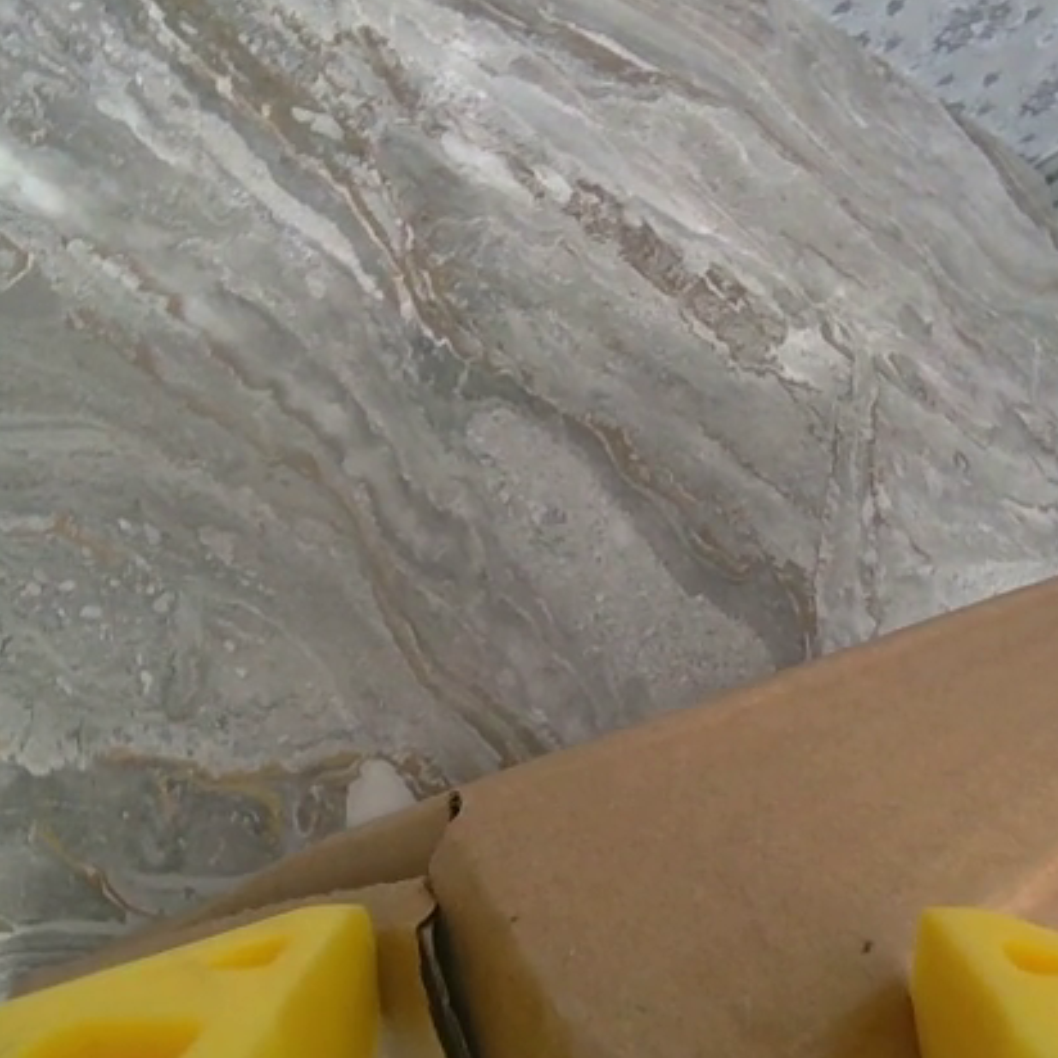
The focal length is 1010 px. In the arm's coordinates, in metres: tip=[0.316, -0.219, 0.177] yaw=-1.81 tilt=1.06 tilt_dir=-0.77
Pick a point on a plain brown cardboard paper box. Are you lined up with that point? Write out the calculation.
Plain brown cardboard paper box: at (679, 900)
Going straight down, the gripper lands at: (640, 966)
Error right in the picture ≈ 0.005 m
Error up in the picture ≈ 0.006 m
Picture right, in the arm's axes = (cos(yaw), sin(yaw)) = (cos(-1.81), sin(-1.81)) = (-0.237, -0.972)
Picture up, in the arm's axes = (-sin(yaw), cos(yaw)) = (0.972, -0.237)
Move = error right × picture right + error up × picture up = 0.005 × (-0.237, -0.972) + 0.006 × (0.972, -0.237) = (0.005, -0.006) m
Target = tip + move = (0.316, -0.219) + (0.005, -0.006) = (0.321, -0.225) m
Length of the move = √(0.005² + (-0.006)²) = 0.008 m
Lined up (within 0.02 m)? 0.008 < 0.02, so yes
